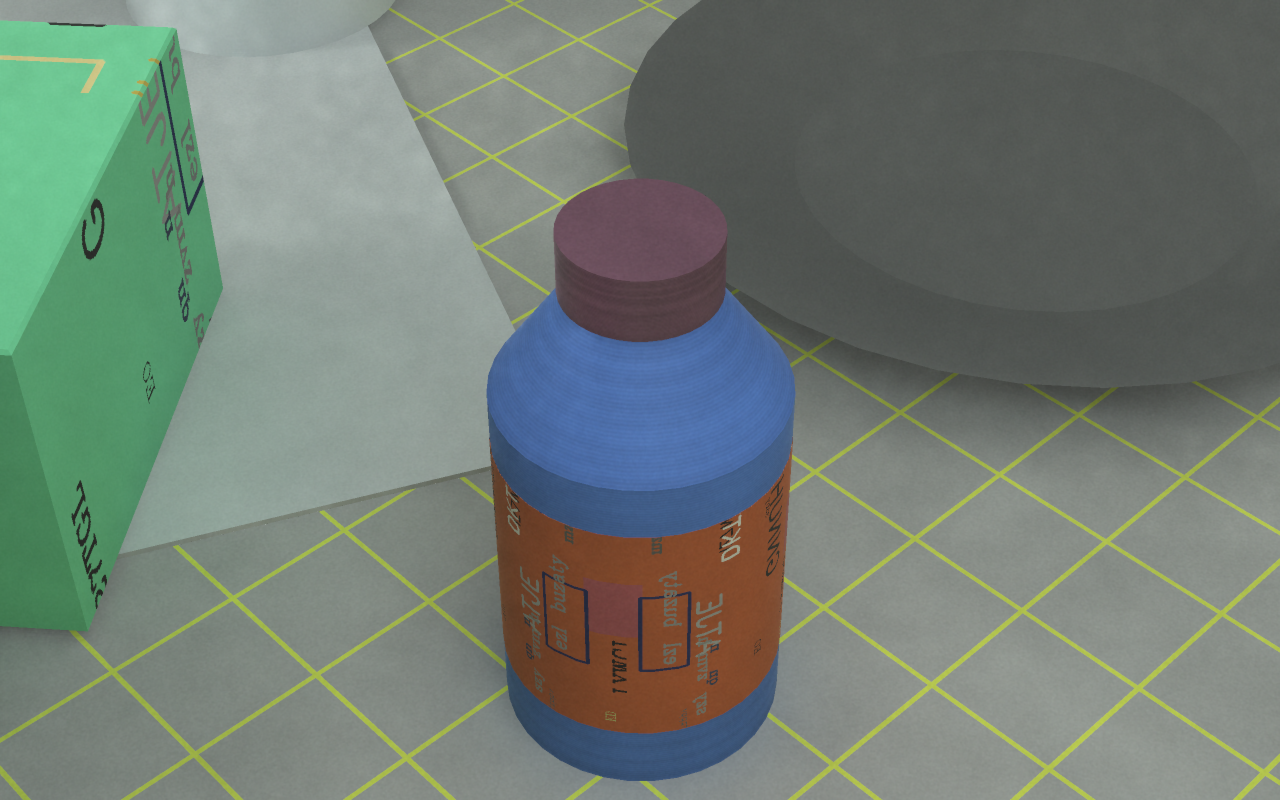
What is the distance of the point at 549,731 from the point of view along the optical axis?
394 millimetres

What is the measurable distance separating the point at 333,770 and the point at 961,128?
0.274 metres

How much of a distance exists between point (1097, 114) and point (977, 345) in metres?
0.129

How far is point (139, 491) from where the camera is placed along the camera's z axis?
0.451 m

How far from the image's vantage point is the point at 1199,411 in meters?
0.477

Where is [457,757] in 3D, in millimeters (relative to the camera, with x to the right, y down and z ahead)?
(-37, 72, 398)

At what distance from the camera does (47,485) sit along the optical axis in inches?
15.46

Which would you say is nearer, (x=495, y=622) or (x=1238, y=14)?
(x=495, y=622)

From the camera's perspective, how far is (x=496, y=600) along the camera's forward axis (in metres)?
0.431

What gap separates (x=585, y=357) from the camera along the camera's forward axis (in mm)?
340

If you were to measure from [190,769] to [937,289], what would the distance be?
0.740ft

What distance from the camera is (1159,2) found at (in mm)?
598

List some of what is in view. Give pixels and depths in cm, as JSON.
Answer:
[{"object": "plate", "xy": [988, 176], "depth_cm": 54.5}]

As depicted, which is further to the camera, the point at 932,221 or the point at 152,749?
the point at 932,221

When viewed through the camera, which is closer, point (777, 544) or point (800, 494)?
point (777, 544)

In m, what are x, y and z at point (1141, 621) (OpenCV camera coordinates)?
(0.109, 0.048, 0.425)

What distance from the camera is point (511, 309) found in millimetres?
508

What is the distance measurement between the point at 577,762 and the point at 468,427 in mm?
105
